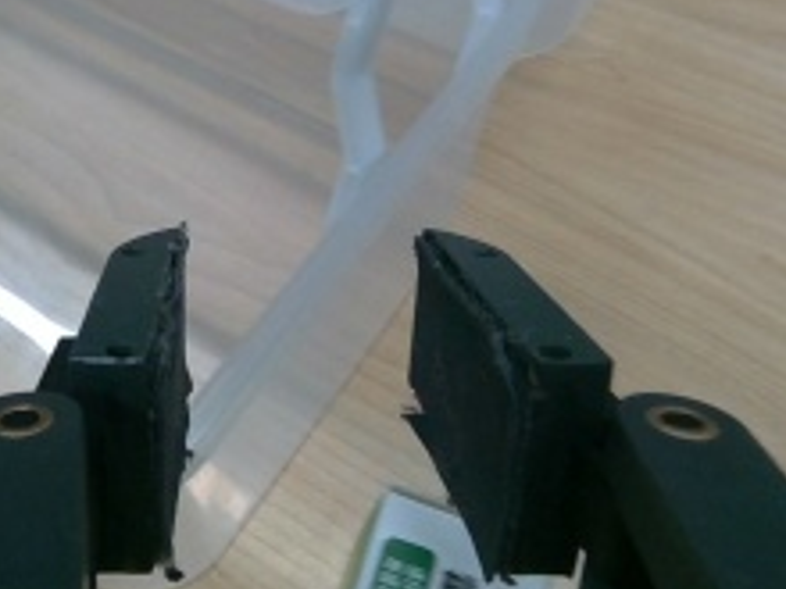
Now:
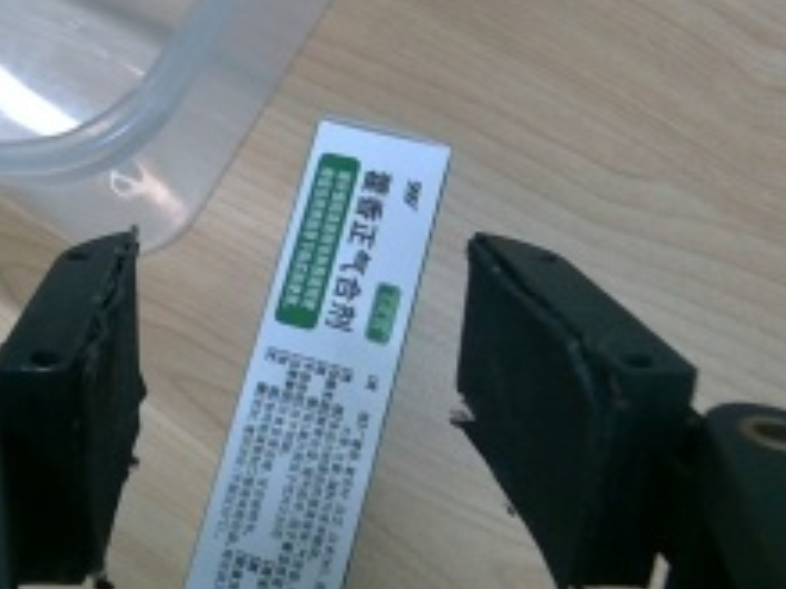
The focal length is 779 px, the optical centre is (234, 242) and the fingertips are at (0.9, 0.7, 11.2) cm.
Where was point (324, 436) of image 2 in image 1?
out of view
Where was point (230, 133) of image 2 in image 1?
[275, 457]
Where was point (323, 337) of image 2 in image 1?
out of view
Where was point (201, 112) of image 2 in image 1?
[252, 433]
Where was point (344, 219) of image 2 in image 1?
out of view
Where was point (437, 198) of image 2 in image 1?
out of view
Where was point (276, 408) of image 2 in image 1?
out of view
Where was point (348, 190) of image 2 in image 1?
out of view
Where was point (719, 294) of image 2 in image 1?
out of view
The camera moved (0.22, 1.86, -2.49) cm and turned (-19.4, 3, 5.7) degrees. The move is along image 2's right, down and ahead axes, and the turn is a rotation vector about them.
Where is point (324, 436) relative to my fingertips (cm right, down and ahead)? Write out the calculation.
Match in image 1: out of view, so can't triangulate
Estimated depth ≈ 14.2 cm
Right of the camera = (x - centre x) × depth / focal length = (324 - 234) × 14.2 / 779 = 1.6 cm
Down from the camera = (y - centre y) × depth / focal length = (436 - 242) × 14.2 / 779 = 3.5 cm
From the fingertips = (right, down, depth) - fingertips = (1.6, 3.5, 14.2) - (0.9, 0.7, 11.2) = (0.7, 2.8, 3.0) cm
Between the fingers? no
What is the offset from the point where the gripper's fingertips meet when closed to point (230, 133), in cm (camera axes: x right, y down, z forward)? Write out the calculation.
Match in image 1: (275, 457)
Lens distortion: small
With the camera's turn undone = (275, 457) rotated by (19.4, -3, -5.7) degrees = (241, 185)
Shift in y = 185 - 133 = 52 px
Pixels from centre = 185 - 242 = -57 px
Depth = (focal length × move down - pixels from centre × move ahead) / shift = (779 × 1.86 - (-57) × (-2.49)) / 52 = (1448.94 - 141.93) / 52 = 1307.01 / 52 = 25.1 cm
Right of the camera = (x - centre x) × depth / focal length = (230 - 234) × 25.1 / 779 = -0.1 cm
Down from the camera = (y - centre y) × depth / focal length = (133 - 242) × 25.1 / 779 = -3.5 cm
From the fingertips = (right, down, depth) - fingertips = (-0.1, -3.5, 25.1) - (0.9, 0.7, 11.2) = (-1.0, -4.2, 13.9) cm
Between the fingers? no
